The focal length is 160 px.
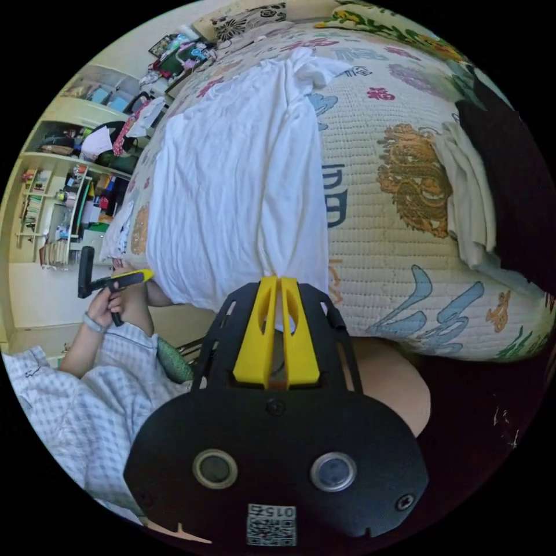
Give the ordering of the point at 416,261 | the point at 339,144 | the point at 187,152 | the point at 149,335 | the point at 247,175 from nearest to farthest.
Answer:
the point at 416,261
the point at 339,144
the point at 247,175
the point at 187,152
the point at 149,335

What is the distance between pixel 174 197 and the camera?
301mm

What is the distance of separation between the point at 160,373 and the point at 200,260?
0.971 ft

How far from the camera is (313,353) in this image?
0.068m

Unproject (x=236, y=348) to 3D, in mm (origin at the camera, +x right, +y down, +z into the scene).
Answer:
(-20, 30, 70)

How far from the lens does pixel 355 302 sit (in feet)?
0.555

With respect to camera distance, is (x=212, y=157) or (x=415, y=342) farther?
(x=212, y=157)

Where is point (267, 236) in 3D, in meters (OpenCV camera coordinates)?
(-0.016, -0.058, 0.198)

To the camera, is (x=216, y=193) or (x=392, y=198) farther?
(x=216, y=193)

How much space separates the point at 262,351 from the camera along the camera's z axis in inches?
2.69

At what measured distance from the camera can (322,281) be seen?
180mm

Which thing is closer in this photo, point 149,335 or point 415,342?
point 415,342

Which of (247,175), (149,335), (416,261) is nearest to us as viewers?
(416,261)

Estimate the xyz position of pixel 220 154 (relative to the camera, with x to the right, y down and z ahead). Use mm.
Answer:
(-110, -236, 238)

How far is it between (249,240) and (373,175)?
0.586ft

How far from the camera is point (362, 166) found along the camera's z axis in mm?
151

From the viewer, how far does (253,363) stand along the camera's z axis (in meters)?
0.064

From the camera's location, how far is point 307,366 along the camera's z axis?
6.2 centimetres

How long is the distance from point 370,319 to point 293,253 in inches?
4.66

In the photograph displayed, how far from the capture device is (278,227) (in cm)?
19.4

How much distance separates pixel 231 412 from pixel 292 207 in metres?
0.199

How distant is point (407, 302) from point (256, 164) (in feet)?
0.878

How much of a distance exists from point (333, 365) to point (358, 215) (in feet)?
0.518
